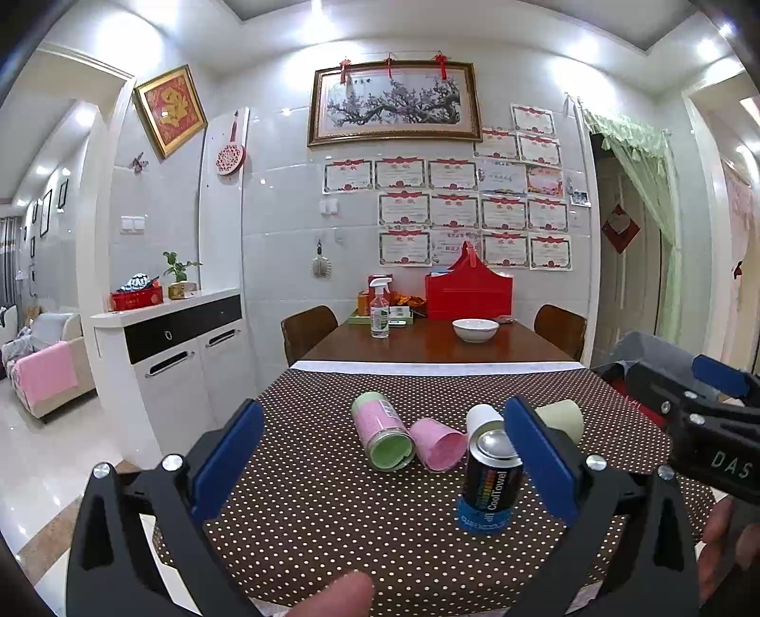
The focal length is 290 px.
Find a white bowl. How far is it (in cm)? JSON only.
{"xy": [473, 331], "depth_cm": 95.6}
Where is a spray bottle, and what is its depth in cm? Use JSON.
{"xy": [378, 307], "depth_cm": 106.8}
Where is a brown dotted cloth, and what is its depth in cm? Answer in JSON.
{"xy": [307, 515], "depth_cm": 28.3}
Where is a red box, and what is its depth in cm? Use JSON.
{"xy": [473, 292], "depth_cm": 132.2}
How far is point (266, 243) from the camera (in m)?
1.590
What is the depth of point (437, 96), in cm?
130.0
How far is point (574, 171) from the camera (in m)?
1.303
